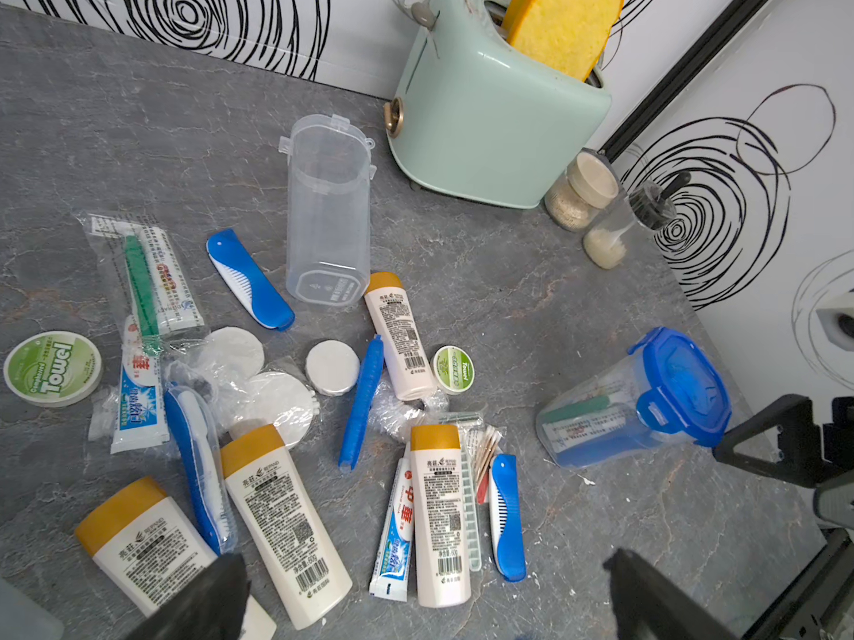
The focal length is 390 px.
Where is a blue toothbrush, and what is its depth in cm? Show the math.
Pixel: (243, 276)
Edges: (213, 235), (283, 330)
Apparent span = √((283 − 213)² + (330 − 235)²) = 118 px
True span ≈ 9.8 cm
Depth = focal length × true span / apparent span = 390 × 9.8 / 118 = 32.4 cm
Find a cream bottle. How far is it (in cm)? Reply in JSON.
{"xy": [266, 489], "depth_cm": 25.0}
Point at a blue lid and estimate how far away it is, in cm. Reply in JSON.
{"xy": [687, 403], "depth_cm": 28.4}
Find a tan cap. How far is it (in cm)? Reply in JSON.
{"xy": [591, 178], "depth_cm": 54.1}
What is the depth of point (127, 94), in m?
0.358
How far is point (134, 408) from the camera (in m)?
0.238
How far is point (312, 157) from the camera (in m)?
0.337
